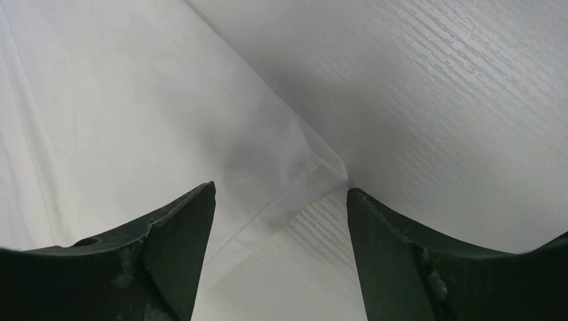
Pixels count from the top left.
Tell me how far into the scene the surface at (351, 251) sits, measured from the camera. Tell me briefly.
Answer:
16.1 cm, roughly.
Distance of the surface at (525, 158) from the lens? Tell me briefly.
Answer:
It's about 12.2 cm away.
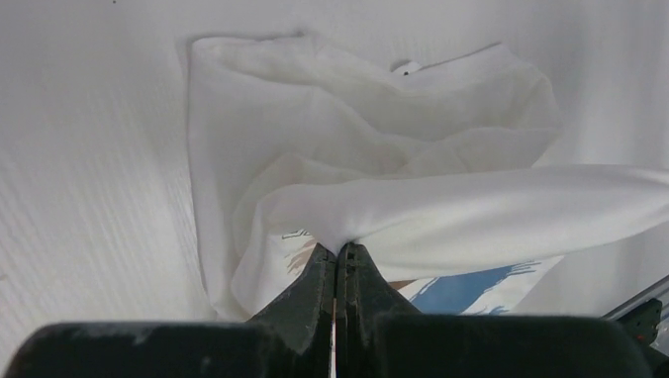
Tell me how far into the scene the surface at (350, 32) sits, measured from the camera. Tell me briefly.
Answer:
26.6 cm, roughly.
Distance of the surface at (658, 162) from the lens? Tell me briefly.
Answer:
It's about 45.8 cm away.
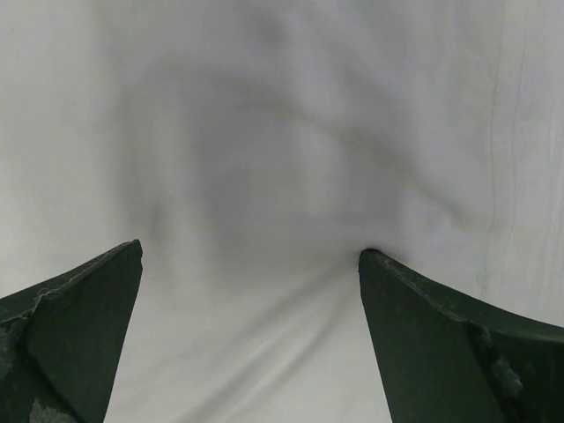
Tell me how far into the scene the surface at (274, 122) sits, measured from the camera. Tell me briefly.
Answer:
13.7 cm, roughly.
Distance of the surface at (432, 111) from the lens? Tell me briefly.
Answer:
It's about 13.3 cm away.
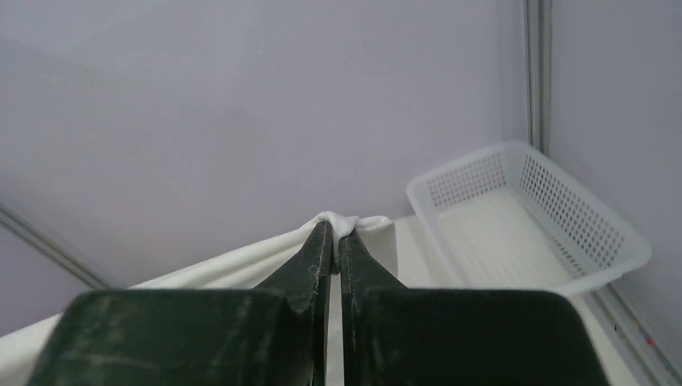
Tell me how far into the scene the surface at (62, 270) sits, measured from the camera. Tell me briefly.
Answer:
92.7 cm, roughly.
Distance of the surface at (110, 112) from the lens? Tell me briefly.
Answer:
It's about 67.6 cm away.
